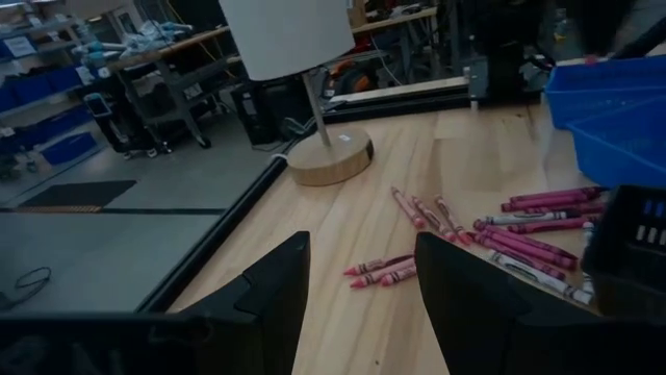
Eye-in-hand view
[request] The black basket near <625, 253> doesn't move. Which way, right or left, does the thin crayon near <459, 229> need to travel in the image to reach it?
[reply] Right.
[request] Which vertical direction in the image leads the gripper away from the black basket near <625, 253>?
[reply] Up.
